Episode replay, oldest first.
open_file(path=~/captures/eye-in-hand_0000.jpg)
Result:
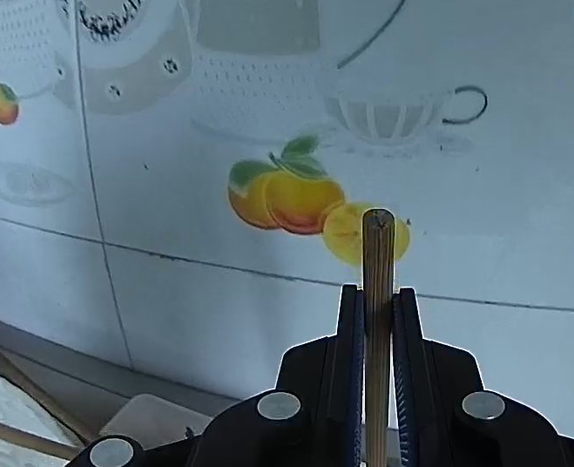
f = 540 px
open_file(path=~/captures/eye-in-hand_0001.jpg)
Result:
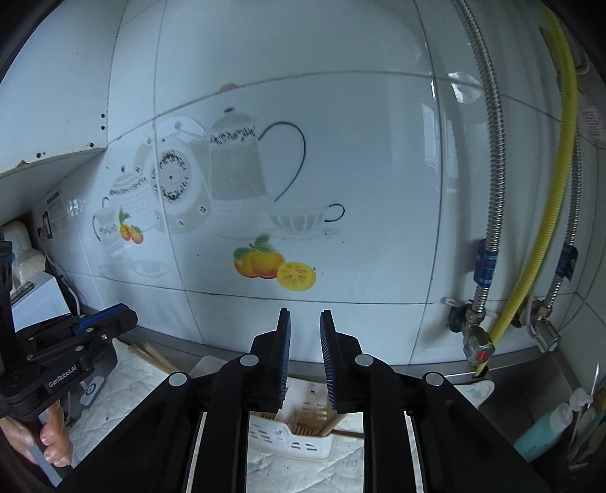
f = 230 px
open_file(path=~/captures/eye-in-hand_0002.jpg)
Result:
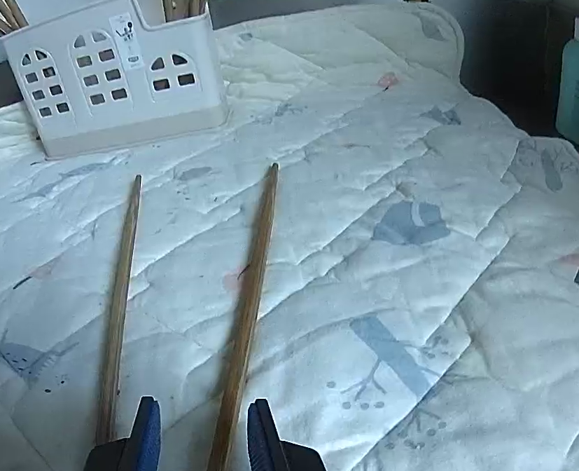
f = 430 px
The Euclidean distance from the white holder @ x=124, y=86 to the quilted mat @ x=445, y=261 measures 298 millimeters.
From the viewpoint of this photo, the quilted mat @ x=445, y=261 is 202 millimeters away.
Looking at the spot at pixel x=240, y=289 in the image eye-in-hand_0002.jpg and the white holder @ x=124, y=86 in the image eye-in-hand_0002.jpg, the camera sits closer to the spot at pixel x=240, y=289 in the image eye-in-hand_0002.jpg.
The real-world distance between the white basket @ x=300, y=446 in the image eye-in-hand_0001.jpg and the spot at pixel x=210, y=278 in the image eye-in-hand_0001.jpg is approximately 258 millimeters.
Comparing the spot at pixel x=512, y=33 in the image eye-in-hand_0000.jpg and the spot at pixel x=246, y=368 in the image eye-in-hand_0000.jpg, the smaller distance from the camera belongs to the spot at pixel x=512, y=33 in the image eye-in-hand_0000.jpg.
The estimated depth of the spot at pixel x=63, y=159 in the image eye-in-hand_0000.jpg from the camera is 329 millimeters.
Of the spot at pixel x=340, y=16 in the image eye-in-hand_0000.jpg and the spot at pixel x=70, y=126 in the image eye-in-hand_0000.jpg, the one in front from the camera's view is the spot at pixel x=340, y=16 in the image eye-in-hand_0000.jpg.
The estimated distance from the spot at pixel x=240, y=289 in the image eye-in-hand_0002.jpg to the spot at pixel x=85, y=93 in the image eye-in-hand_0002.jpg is 269 millimeters.
